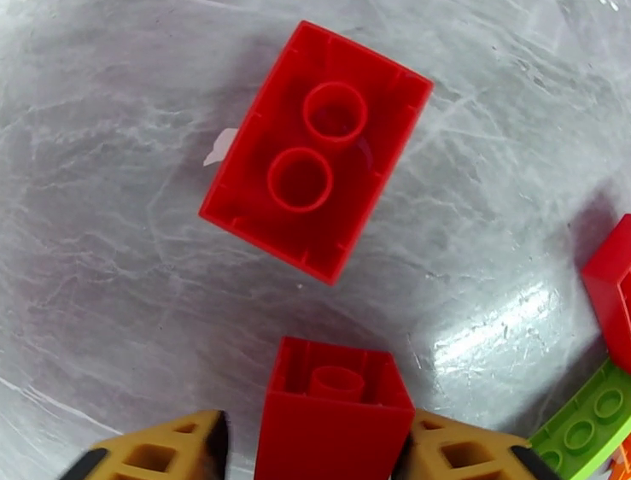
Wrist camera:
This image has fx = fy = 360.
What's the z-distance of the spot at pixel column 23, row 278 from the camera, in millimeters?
Approx. 98 millimeters

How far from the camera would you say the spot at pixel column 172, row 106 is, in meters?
Approx. 0.091 meters

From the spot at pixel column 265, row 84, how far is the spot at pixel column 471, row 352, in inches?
Approx. 3.6 inches

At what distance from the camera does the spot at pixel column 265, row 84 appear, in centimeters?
Approx. 6.9 centimeters

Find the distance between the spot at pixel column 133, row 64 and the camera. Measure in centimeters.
Approx. 8.9 centimeters

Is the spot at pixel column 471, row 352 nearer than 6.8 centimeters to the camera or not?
No

